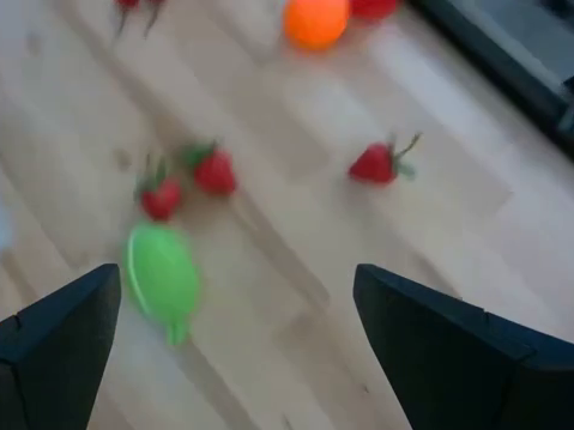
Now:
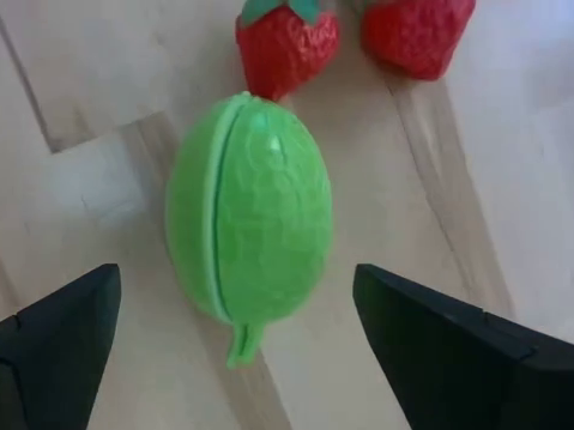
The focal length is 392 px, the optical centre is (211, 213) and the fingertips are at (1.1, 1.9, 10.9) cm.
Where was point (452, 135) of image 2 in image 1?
[257, 213]
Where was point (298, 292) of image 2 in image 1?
[188, 304]
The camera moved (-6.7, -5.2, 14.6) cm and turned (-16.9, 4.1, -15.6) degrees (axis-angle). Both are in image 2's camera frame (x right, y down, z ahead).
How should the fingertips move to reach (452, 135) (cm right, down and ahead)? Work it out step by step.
Same point in image 1: (257, 213)
Lens distortion: small
Without the rotation = (257, 213) rotated by (16.9, -4.1, 15.6) degrees = (245, 105)
Disparity in x = 245 - 452 = -207 px
Pixels from centre = 245 - 211 = 34 px
Depth = (focal length * move right - pixels from centre * move ahead) / disparity = (392 * (-6.7) - 34 * 14.6) / (-207) = (-2626.4 - 496.4) / (-207) = -3122.8 / (-207) = 15.1 cm
Right of the camera = (x - centre x) * depth / focal length = (452 - 211) * 15.1 / 392 = 9.3 cm
Down from the camera = (y - centre y) * depth / focal length = (135 - 213) * 15.1 / 392 = -3.0 cm
From the fingertips = (right, down, depth) - fingertips = (9.3, -3.0, 15.1) - (1.1, 1.9, 10.9) = (8.2, -4.9, 4.2) cm
Between the fingers? no
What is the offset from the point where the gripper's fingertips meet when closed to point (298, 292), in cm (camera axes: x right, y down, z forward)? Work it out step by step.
Same point in image 1: (188, 304)
Lens distortion: small
Without the rotation = (188, 304) rotated by (16.9, -4.1, 15.6) degrees = (153, 175)
Disparity in x = 153 - 298 = -145 px
Pixels from centre = 153 - 211 = -58 px
Depth = (focal length * move right - pixels from centre * move ahead) / disparity = (392 * (-6.7) - (-58) * 14.6) / (-145) = (-2626.4 - (-846.8)) / (-145) = -1779.6 / (-145) = 12.3 cm
Right of the camera = (x - centre x) * depth / focal length = (298 - 211) * 12.3 / 392 = 2.7 cm
Down from the camera = (y - centre y) * depth / focal length = (292 - 213) * 12.3 / 392 = 2.5 cm
From the fingertips = (right, down, depth) - fingertips = (2.7, 2.5, 12.3) - (1.1, 1.9, 10.9) = (1.6, 0.6, 1.4) cm
Between the fingers? maybe
